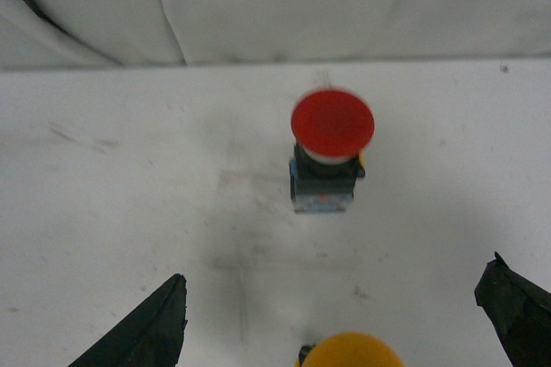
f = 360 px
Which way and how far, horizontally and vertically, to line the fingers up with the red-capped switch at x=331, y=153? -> right: 1.0cm, up: 0.6cm
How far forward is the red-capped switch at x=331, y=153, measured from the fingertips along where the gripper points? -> ~7.0cm
